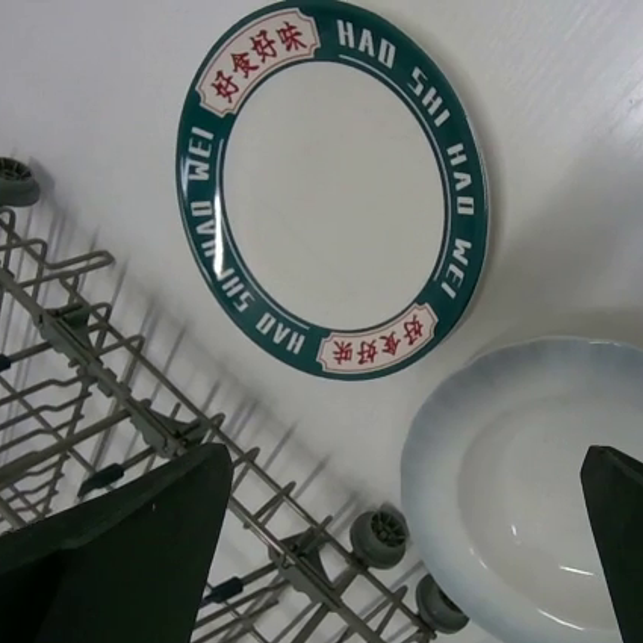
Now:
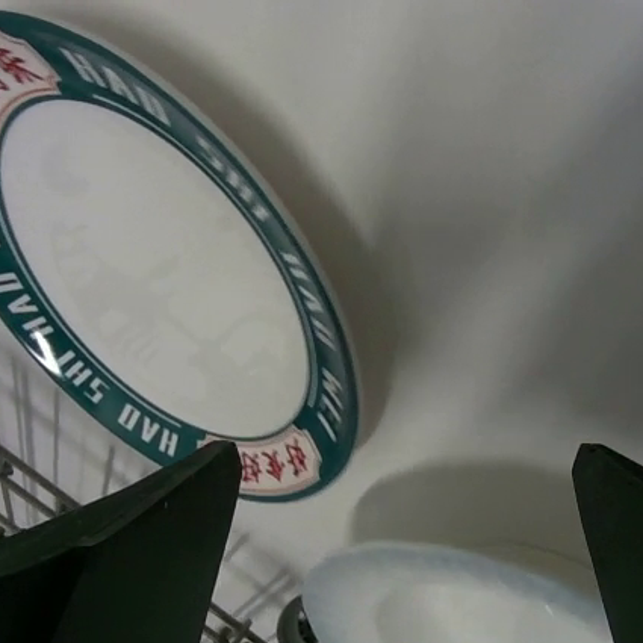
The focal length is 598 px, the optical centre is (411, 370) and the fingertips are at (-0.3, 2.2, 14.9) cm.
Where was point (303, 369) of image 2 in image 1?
[434, 252]
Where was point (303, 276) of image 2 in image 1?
[463, 159]
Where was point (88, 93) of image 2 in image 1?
[336, 54]
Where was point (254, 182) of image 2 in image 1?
[448, 94]
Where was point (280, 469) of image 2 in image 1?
[396, 345]
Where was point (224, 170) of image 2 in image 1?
[422, 92]
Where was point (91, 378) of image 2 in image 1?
[242, 291]
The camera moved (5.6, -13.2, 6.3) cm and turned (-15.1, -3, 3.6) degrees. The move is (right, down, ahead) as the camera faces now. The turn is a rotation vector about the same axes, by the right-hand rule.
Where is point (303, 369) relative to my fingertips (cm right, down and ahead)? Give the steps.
Match in image 1: (434, 252)
Lens distortion: small
With the camera's turn undone = (434, 252) rotated by (15.1, 3, -3.6) degrees = (456, 72)
Disparity in y = 72 - 369 = -297 px
Pixels from centre = 72 - 370 = -298 px
Depth = (focal length * move down - pixels from centre * move ahead) / disparity = (598 * (-13.2) - (-298) * 6.3) / (-297) = (-7893.6 - (-1877.4)) / (-297) = -6016.2 / (-297) = 20.3 cm
Right of the camera = (x - centre x) * depth / focal length = (303 - 411) * 20.3 / 598 = -3.7 cm
Down from the camera = (y - centre y) * depth / focal length = (369 - 370) * 20.3 / 598 = 0.0 cm
Offset = (right, down, depth) - fingertips = (-3.7, 0.0, 20.3) - (-0.3, 2.2, 14.9) = (-3.4, -2.2, 5.4) cm
Is that point where the fingertips would close? no
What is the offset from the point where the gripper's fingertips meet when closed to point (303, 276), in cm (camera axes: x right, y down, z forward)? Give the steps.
Match in image 1: (463, 159)
Lens distortion: small
With the camera's turn undone = (463, 159) rotated by (15.1, 3, -3.6) degrees = (484, -48)
Disparity in y = -48 - 276 = -324 px
Pixels from centre = -48 - 370 = -418 px
Depth = (focal length * move down - pixels from centre * move ahead) / disparity = (598 * (-13.2) - (-418) * 6.3) / (-324) = (-7893.6 - (-2633.4)) / (-324) = -5260.2 / (-324) = 16.2 cm
Right of the camera = (x - centre x) * depth / focal length = (303 - 411) * 16.2 / 598 = -2.9 cm
Down from the camera = (y - centre y) * depth / focal length = (276 - 370) * 16.2 / 598 = -2.5 cm
Offset = (right, down, depth) - fingertips = (-2.9, -2.5, 16.2) - (-0.3, 2.2, 14.9) = (-2.6, -4.7, 1.3) cm
Is that point where the fingertips would close? no
